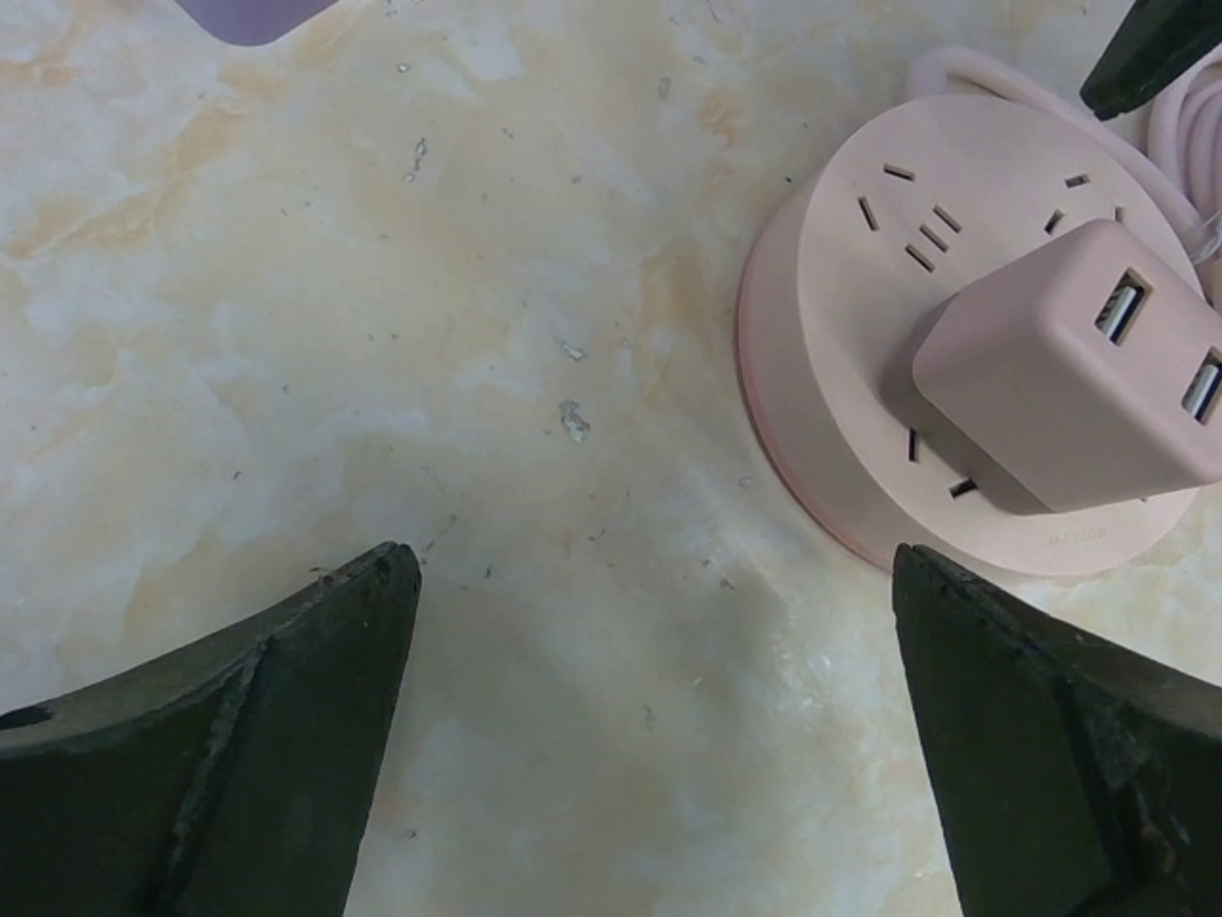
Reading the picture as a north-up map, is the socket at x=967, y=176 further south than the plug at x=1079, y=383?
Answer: no
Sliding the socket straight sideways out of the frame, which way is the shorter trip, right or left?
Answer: right
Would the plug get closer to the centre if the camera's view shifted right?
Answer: yes
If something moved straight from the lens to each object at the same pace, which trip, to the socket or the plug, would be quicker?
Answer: the plug
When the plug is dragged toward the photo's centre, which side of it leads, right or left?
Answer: left
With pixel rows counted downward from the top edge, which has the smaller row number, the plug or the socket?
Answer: the socket
